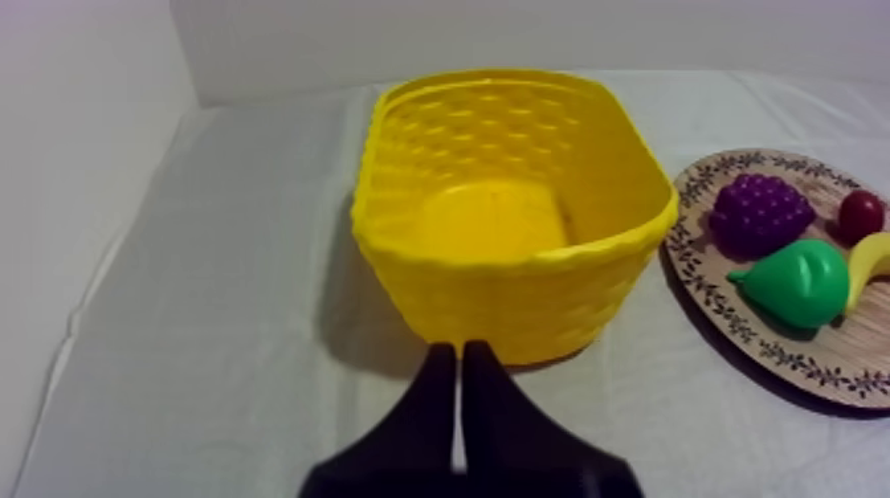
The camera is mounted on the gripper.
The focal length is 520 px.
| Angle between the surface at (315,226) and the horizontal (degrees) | 0 |
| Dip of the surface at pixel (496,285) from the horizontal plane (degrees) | 89 |
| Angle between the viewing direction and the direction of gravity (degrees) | 47 |
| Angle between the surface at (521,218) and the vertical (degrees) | 89 |
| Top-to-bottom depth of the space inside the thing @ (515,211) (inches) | 4 |
